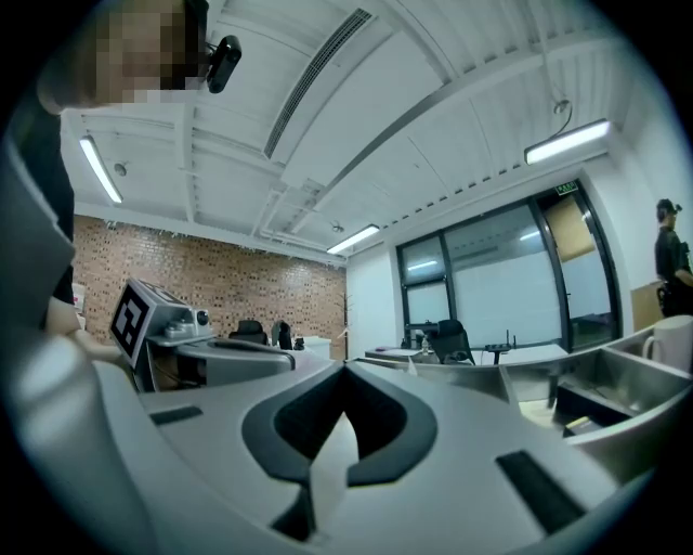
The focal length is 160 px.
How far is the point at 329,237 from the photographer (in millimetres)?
3581

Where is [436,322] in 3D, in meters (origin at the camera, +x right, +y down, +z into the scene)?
(1.555, 0.742, 2.544)

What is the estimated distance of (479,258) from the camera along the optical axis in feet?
7.254

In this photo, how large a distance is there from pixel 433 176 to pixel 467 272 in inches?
62.79

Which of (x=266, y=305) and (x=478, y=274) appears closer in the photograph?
(x=478, y=274)

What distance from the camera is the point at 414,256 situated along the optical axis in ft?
10.262

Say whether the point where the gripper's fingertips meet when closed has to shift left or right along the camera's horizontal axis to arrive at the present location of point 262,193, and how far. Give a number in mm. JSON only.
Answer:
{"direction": "left", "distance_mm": 1182}

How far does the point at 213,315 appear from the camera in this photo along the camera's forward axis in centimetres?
244.2

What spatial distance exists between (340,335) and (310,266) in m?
1.846

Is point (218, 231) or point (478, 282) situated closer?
point (478, 282)

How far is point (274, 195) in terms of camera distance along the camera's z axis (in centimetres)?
201.7

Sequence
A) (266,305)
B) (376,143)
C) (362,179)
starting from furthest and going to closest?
1. (266,305)
2. (362,179)
3. (376,143)

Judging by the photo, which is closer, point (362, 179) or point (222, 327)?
point (362, 179)

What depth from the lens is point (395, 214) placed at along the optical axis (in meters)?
2.789

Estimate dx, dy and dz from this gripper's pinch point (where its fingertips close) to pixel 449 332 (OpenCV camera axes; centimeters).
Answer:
(114.8, 53.0, 147.1)

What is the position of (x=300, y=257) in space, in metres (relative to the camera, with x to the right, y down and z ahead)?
(-1.009, -0.481, 3.576)

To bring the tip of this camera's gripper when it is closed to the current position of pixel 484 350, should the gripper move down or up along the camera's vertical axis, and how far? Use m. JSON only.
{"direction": "down", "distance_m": 1.004}

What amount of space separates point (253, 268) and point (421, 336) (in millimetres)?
3413

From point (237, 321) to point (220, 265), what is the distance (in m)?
1.102

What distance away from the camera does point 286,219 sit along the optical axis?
2.825 metres

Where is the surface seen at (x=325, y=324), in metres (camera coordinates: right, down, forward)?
(-0.475, 1.071, 3.755)

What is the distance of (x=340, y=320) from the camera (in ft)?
13.166

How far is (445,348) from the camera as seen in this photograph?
1494mm

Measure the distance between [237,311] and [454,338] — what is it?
3.407 meters

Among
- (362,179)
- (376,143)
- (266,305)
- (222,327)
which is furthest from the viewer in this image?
(266,305)

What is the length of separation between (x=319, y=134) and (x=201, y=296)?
305.4cm

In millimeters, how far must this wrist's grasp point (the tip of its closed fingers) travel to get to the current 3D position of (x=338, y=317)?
3992
